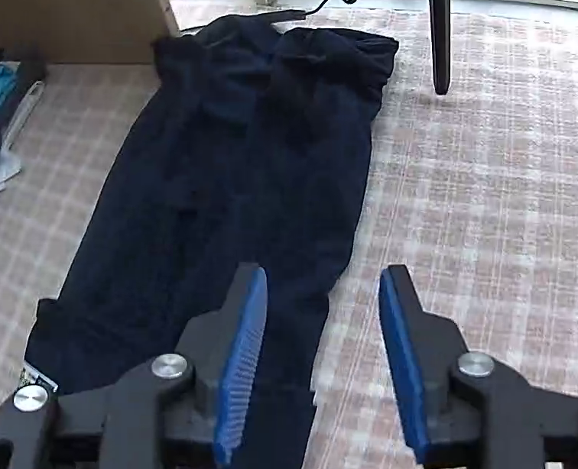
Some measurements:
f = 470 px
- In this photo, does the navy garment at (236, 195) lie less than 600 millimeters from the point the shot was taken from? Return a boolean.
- true
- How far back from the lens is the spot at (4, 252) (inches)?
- approx. 20.3 inches
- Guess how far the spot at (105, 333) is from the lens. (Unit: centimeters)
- approx. 42.3 centimeters
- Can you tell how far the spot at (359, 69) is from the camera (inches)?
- approx. 17.7 inches
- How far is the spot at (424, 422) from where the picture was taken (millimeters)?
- approx. 84 millimeters
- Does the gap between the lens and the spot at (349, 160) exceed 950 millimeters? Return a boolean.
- false
